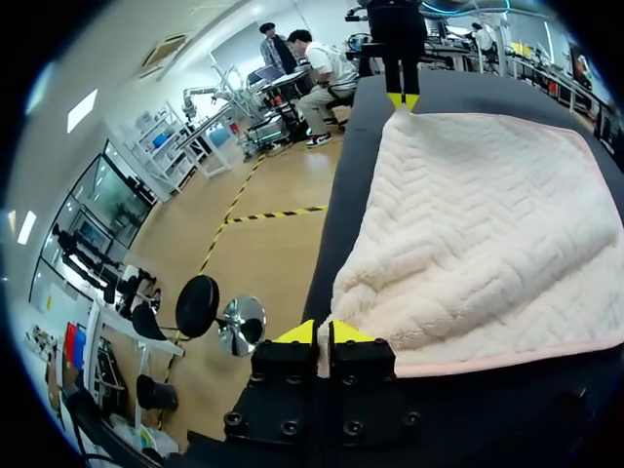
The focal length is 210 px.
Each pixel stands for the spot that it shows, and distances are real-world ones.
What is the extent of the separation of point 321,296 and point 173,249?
8.460 feet

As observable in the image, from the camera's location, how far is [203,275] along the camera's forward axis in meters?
0.896

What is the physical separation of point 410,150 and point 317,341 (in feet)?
0.698

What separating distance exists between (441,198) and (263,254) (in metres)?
1.303

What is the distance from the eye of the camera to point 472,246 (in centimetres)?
11.9

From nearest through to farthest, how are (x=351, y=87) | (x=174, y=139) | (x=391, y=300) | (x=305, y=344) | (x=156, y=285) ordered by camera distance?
1. (x=305, y=344)
2. (x=391, y=300)
3. (x=351, y=87)
4. (x=156, y=285)
5. (x=174, y=139)

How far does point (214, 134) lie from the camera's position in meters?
3.500

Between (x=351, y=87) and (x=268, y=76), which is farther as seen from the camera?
(x=268, y=76)

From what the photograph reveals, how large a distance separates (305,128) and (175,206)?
8.113 ft

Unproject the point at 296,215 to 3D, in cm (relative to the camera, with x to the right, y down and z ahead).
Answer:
(-17.1, -19.2, 145.2)

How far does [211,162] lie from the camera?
10.513 ft

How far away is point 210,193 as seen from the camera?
2367 millimetres

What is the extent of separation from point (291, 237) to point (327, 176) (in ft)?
1.942

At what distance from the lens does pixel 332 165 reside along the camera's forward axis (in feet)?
5.440

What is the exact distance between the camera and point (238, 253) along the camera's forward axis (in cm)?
147.3

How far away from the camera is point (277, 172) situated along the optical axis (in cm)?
193.0

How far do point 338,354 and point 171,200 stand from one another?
4.317 m

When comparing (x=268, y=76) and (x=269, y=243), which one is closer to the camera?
(x=269, y=243)

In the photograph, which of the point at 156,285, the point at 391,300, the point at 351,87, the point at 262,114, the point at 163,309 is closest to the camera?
the point at 391,300

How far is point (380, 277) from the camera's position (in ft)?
0.397

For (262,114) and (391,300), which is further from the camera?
(262,114)

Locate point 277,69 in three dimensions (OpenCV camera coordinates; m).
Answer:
(-0.488, -1.942, 1.665)

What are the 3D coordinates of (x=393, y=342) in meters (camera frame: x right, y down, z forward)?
(0.041, 0.056, 0.102)
